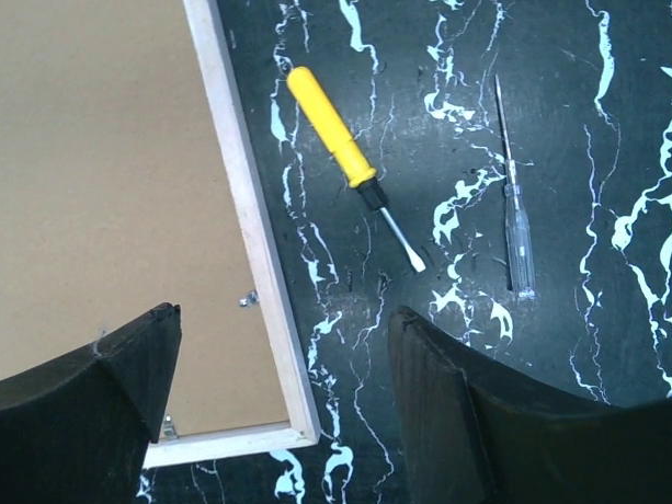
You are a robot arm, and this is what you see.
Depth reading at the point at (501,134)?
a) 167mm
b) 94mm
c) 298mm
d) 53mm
c
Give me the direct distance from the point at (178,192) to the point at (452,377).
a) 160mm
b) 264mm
b
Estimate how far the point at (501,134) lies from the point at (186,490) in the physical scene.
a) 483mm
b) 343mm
b
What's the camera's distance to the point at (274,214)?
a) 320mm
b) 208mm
a
